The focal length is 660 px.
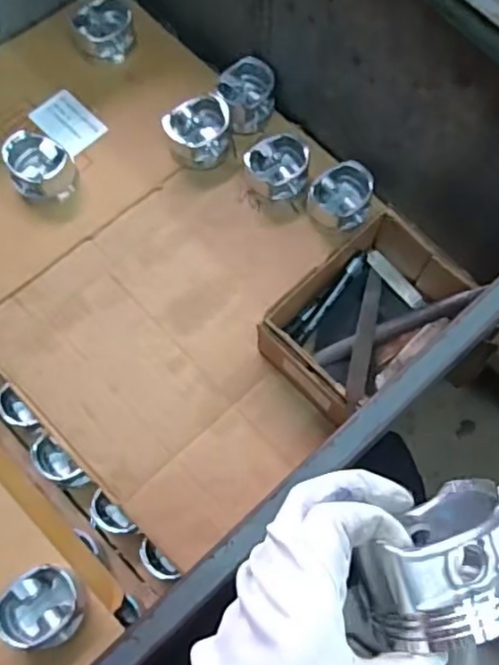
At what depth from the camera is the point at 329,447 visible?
1.344ft

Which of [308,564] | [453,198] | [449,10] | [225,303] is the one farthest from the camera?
[225,303]

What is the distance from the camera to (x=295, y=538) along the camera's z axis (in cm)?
25.6

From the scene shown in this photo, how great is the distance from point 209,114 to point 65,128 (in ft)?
0.612

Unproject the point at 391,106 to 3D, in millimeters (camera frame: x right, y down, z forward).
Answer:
(149, -234, 694)

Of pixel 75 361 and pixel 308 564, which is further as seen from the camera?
pixel 75 361

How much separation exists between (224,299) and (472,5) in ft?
1.273

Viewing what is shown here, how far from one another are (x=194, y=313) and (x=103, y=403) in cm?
14.5

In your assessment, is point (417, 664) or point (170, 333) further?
point (170, 333)

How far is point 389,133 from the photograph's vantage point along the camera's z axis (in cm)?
72.3

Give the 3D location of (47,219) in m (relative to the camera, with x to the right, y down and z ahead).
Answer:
(-0.241, -0.134, 0.817)

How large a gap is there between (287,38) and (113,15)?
0.261 m

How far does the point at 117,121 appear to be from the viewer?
34.74 inches

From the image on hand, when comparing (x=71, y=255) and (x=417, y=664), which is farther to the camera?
(x=71, y=255)

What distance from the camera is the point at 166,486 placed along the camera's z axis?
70.6cm

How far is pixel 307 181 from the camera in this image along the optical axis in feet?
2.674

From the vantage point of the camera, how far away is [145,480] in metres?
0.705

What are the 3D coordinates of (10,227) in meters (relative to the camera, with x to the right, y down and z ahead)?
(-0.284, -0.124, 0.813)

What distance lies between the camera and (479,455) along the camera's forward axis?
106.4cm

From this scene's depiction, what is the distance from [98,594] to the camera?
2.123ft

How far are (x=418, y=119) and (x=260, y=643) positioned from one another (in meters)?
0.574

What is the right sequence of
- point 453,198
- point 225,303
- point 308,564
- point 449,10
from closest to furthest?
1. point 308,564
2. point 449,10
3. point 453,198
4. point 225,303

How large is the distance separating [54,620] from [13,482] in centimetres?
16.6
